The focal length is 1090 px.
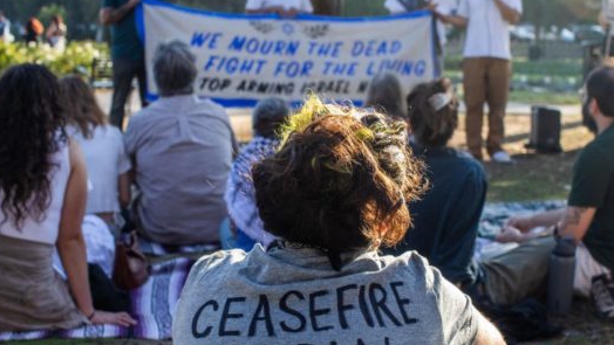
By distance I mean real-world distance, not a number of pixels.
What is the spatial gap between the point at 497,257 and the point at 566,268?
352 millimetres

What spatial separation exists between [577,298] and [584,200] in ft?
2.12

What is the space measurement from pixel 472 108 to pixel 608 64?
521 centimetres

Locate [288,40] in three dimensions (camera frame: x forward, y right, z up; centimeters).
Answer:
(1103, -18, 135)

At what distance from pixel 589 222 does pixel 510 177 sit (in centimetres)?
447

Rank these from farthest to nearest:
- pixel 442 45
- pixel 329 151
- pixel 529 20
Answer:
1. pixel 529 20
2. pixel 442 45
3. pixel 329 151

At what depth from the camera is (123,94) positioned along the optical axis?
34.0 ft

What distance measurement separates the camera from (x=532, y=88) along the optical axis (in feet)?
82.8

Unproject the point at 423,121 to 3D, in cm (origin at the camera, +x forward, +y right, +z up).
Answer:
(497, 54, 24)

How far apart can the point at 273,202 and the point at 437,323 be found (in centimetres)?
42

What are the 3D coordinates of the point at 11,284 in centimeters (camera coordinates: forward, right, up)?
(499, -135, -51)

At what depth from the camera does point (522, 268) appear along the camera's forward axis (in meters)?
5.45

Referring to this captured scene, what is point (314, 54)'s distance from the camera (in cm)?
1114

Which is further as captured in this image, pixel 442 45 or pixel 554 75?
pixel 554 75

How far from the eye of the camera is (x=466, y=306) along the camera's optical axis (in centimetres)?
239

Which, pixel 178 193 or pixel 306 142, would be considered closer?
pixel 306 142

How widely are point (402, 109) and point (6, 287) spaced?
3089 mm

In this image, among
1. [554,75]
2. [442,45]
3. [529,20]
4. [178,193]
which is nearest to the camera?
[178,193]

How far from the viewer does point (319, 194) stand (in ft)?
7.12

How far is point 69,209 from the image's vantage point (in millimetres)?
4977

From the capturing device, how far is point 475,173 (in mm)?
4985

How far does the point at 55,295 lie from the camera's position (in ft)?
16.8

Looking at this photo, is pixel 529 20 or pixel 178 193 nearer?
pixel 178 193
